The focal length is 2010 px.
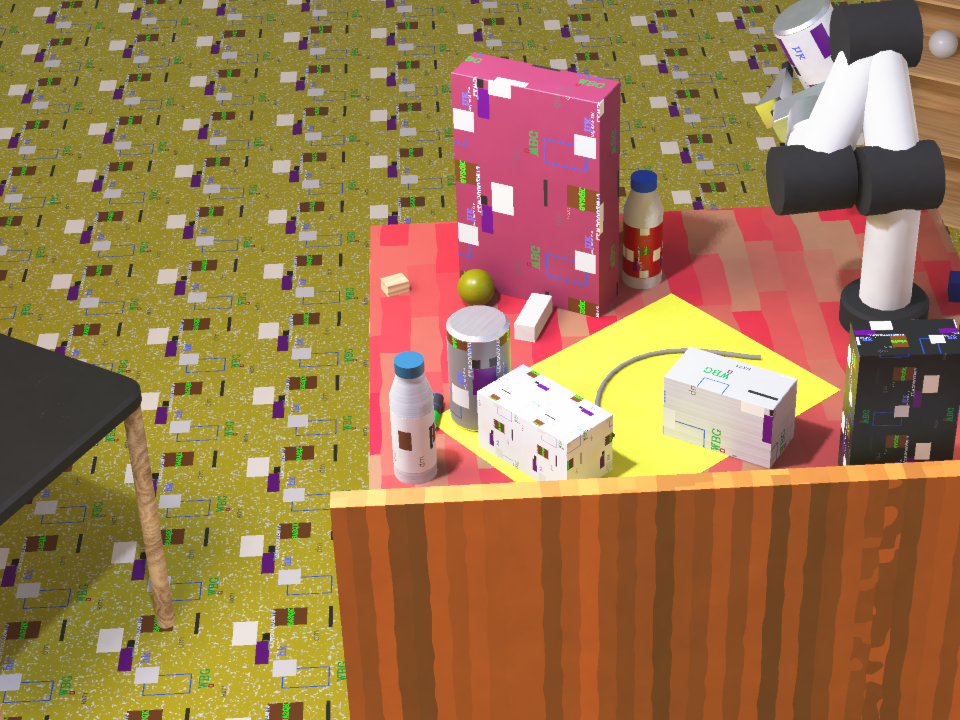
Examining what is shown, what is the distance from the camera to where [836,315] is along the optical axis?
2280 millimetres

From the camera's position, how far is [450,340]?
2.068 m

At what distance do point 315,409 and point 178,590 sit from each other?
0.521m

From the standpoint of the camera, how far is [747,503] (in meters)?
1.567

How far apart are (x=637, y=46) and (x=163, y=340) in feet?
5.082

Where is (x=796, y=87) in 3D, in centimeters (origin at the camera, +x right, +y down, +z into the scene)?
(72.7, -62.6, 461.7)

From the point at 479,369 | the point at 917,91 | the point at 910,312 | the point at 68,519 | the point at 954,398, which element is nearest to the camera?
the point at 954,398

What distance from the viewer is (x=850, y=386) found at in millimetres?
1969

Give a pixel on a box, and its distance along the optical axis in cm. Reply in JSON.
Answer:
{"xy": [729, 407], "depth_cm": 203.9}

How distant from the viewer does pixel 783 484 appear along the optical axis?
5.112 ft

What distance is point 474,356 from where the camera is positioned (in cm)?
206.0

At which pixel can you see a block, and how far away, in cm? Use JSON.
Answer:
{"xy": [395, 285], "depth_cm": 233.3}

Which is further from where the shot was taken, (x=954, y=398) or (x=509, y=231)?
(x=509, y=231)

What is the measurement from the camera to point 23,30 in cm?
499.0

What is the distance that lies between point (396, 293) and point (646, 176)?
0.321 metres

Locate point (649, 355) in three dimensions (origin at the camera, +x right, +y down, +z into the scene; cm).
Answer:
(18.7, -0.5, 221.9)

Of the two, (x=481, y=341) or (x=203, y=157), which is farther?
(x=203, y=157)

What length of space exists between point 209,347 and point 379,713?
2.213 m

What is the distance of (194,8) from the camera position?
5063 mm
